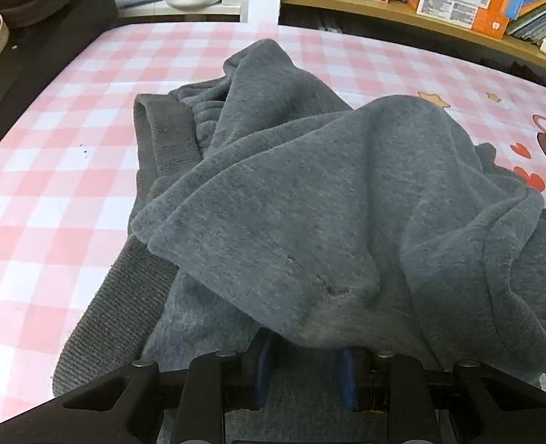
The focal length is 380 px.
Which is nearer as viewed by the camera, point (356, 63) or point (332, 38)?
point (356, 63)

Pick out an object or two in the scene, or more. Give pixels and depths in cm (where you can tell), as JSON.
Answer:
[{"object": "grey sweatshirt", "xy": [332, 200]}, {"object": "pink-and-white checked tablecloth", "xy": [16, 179], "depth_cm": 23.1}, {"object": "black case", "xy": [26, 51], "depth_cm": 29.9}]

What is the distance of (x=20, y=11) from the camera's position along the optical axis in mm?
305

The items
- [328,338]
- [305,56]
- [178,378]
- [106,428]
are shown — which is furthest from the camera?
[305,56]

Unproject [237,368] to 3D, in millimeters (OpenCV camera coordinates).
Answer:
(-10, 40, 99)

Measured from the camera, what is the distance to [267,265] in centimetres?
12.2

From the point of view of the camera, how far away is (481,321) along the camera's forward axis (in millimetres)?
118

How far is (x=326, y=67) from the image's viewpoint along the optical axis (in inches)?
14.43

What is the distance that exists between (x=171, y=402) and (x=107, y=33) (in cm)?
47.6

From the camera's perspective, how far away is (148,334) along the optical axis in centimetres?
14.1

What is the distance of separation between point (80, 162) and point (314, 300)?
0.21 metres

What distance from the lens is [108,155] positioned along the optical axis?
0.25 m

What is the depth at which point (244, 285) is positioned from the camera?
118 mm

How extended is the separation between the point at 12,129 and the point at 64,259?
0.571ft

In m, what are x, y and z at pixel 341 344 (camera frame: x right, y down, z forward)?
(0.021, 0.038, 0.112)

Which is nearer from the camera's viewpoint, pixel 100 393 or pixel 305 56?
pixel 100 393

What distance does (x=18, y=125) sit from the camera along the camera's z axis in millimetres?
277

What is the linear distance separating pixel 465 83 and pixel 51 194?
43.8 centimetres
